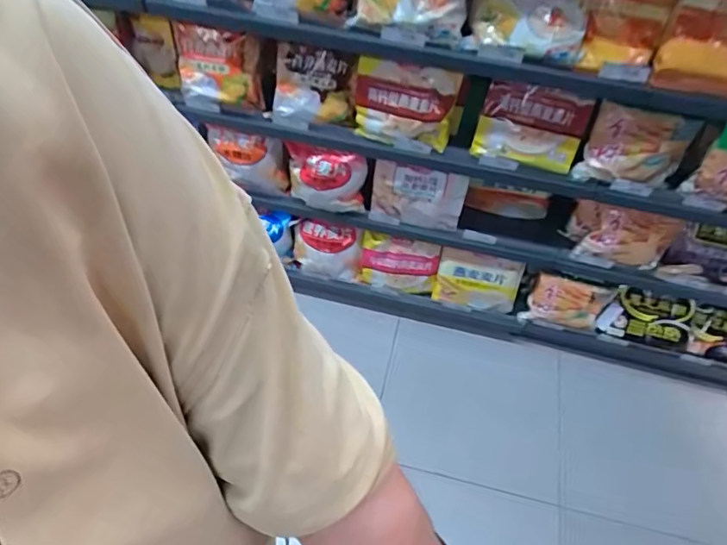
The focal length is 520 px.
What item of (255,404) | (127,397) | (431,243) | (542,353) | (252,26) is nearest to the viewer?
(127,397)

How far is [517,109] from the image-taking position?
53.79 inches

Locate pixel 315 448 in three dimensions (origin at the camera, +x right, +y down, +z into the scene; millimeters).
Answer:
(-28, 103, 303)

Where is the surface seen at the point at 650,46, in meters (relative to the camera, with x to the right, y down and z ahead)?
(0.650, -0.512, 1.167)

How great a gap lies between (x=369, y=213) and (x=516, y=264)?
51.0 cm

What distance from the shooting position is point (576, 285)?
1.701m

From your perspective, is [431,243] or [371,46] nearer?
[371,46]

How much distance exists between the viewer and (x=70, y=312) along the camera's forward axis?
196 mm

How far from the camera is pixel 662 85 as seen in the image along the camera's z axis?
1.190 metres

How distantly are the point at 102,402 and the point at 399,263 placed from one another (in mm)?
1612

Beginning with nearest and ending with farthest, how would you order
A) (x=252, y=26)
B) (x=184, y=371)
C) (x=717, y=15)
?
(x=184, y=371)
(x=717, y=15)
(x=252, y=26)

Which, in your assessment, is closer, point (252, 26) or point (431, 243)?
point (252, 26)

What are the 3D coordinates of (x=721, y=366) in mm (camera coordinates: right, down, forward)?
(1254, 330, 1805)

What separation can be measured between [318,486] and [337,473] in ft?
0.044

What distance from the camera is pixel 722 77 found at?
113.4 centimetres

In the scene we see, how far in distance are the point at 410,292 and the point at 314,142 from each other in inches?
25.73

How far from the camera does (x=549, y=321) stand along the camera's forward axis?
6.015 ft

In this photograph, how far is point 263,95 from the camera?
1.492 m

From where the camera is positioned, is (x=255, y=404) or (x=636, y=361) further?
(x=636, y=361)

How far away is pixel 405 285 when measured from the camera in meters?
1.862

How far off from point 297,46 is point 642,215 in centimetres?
106.6

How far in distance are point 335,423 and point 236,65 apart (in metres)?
1.289

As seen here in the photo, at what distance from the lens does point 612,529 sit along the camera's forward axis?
62.39 inches
